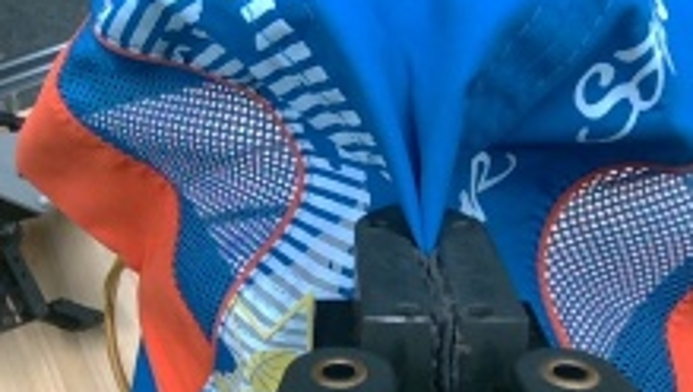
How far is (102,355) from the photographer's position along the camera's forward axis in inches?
17.97

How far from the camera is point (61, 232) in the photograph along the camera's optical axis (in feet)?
1.69

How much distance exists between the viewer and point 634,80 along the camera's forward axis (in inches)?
4.11

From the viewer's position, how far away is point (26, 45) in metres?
1.46

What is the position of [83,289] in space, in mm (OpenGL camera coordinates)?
(-187, -67, -491)

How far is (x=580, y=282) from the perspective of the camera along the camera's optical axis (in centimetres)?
12.2

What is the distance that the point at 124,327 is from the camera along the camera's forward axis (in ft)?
1.55

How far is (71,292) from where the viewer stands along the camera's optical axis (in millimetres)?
488

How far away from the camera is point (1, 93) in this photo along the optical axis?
135.0cm

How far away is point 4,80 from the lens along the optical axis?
1367 mm
